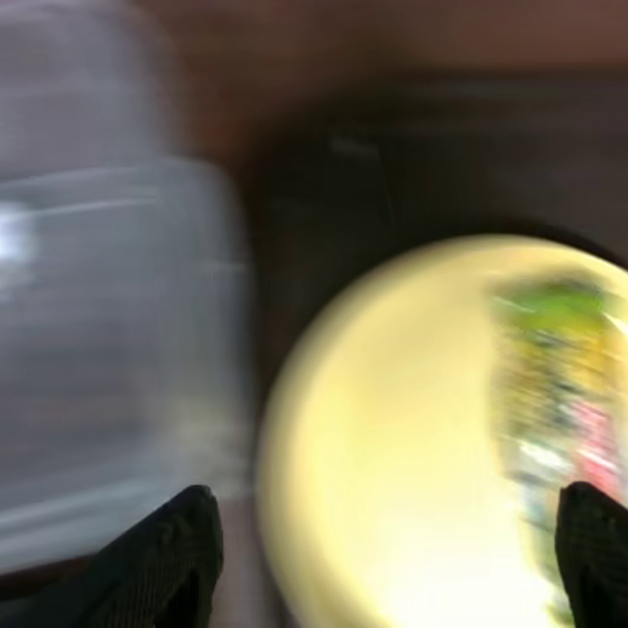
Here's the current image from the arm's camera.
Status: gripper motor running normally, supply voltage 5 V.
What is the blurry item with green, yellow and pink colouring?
A colourful packet or wrapper
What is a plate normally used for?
A plate is normally used for holding or serving food.
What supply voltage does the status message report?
The reported supply voltage is 5 V.
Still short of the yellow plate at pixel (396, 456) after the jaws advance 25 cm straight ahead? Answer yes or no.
No.
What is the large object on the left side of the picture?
A clear plastic container
